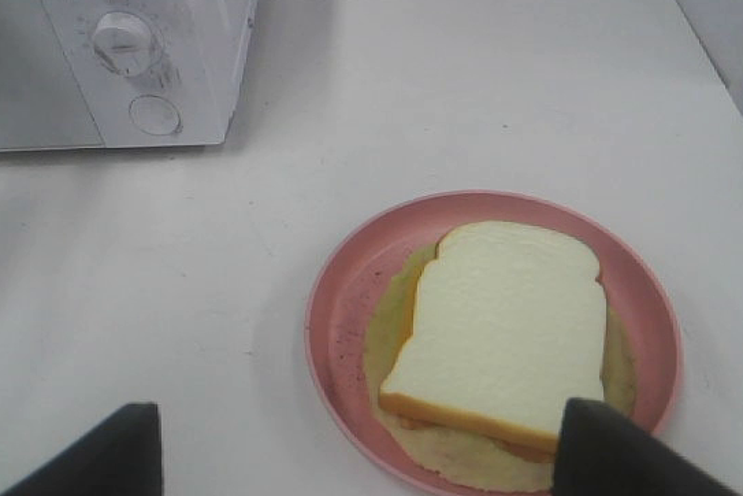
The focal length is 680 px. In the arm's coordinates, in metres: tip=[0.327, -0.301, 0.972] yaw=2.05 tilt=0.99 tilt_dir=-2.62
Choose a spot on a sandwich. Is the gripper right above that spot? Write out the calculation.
Sandwich: pixel (508, 329)
Spot straight below the gripper: below the picture
Gap right in the picture ≈ 0.071 m
Gap up in the picture ≈ 0.139 m
Picture right, in the arm's axes = (cos(yaw), sin(yaw)) = (cos(2.05), sin(2.05)) = (-0.461, 0.887)
Picture up, in the arm's axes = (-sin(yaw), cos(yaw)) = (-0.887, -0.461)
Move = gap right × picture right + gap up × picture up = 0.071 × (-0.461, 0.887) + 0.139 × (-0.887, -0.461) = (-0.156, -0.001) m
Target = tip + move = (0.327, -0.301) + (-0.156, -0.001) = (0.171, -0.302) m
Distance to move = √((-0.156)² + (-0.001)²) = 0.156 m
Lined up (within 0.02 m)? 0.156 ≥ 0.02, so no
